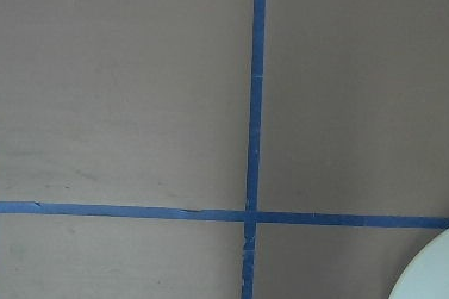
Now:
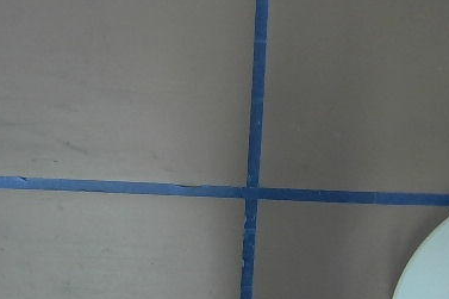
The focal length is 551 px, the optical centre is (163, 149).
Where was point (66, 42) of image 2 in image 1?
[77, 77]
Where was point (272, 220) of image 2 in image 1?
[270, 242]
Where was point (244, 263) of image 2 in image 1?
[244, 283]
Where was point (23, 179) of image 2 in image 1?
[37, 204]
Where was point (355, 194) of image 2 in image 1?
[347, 217]
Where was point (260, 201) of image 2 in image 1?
[258, 225]
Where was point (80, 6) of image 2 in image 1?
[90, 45]
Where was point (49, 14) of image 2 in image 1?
[62, 52]
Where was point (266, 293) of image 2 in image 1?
out of view
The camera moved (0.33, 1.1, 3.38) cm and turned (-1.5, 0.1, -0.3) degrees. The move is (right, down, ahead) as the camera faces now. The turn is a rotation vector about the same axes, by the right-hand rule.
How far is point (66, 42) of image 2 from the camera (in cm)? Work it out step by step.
In image 1: (77, 77)
Lens distortion: small
Corrected for the turn = (77, 77) rotated by (1.5, -0.1, 0.3) degrees = (76, 62)
Disparity in y = 62 - 42 = 20 px
Pixels from centre = 62 - 149 = -87 px
Depth = (focal length * move down - pixels from centre * move ahead) / disparity = (551 * 1.1 - (-87) * 3.38) / 20 = (606.1 - (-294.06)) / 20 = 900.16 / 20 = 45.0 cm
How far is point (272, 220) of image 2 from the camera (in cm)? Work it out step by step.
In image 1: (270, 242)
Lens distortion: small
Corrected for the turn = (270, 242) rotated by (1.5, -0.1, 0.3) degrees = (268, 228)
Disparity in y = 228 - 220 = 8 px, too small to triangulate
Depth by eye: about 45.2 cm
